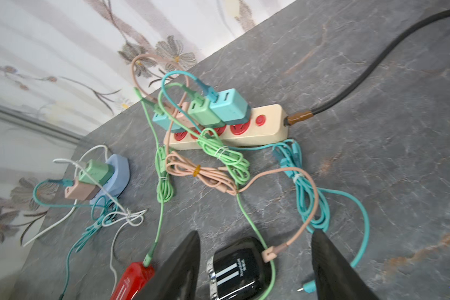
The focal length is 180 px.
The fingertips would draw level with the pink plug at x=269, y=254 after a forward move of 5.9 cm.
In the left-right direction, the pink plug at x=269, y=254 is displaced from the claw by 1.7 cm right.
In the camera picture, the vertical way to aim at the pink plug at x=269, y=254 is down.
